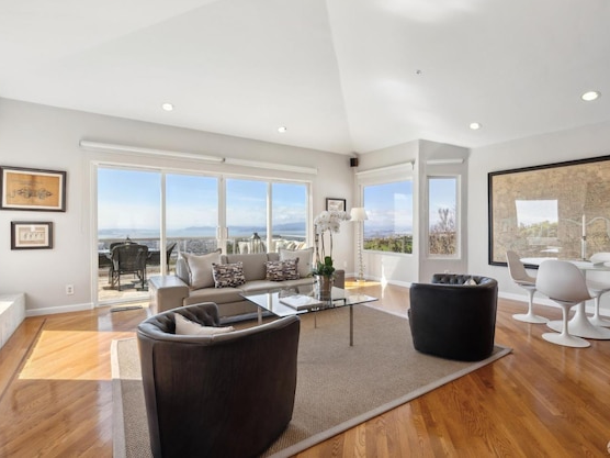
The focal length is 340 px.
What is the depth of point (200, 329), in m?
1.749
